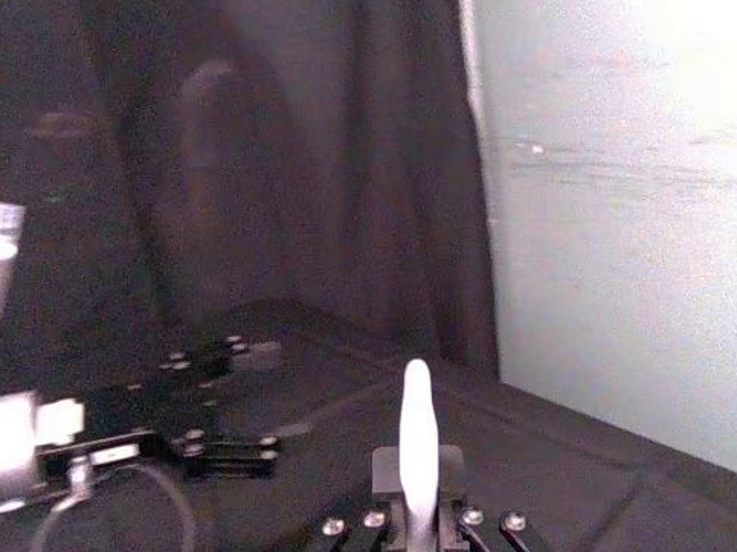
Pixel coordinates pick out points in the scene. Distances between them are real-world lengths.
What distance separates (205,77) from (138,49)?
86mm

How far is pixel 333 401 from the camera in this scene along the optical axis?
593mm

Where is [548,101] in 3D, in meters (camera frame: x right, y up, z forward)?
(0.241, 0.234, 0.788)

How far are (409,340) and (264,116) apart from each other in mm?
413

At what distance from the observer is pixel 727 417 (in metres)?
0.734

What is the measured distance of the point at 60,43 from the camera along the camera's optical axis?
66.7 cm

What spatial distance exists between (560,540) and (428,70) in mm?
637

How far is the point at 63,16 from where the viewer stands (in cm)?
66.0

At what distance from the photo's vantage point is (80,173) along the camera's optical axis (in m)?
0.719

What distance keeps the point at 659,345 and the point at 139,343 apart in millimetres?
676

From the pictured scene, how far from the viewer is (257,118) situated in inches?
31.70

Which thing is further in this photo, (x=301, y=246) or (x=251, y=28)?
(x=301, y=246)

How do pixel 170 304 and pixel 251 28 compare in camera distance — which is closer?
pixel 251 28

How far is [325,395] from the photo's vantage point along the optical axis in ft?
1.994

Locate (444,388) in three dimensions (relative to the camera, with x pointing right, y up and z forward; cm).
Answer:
(7.4, -10.8, 58.7)

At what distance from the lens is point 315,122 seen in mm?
833

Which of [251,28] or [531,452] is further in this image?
[251,28]

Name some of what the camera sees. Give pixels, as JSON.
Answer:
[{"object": "spoon", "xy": [418, 450]}]
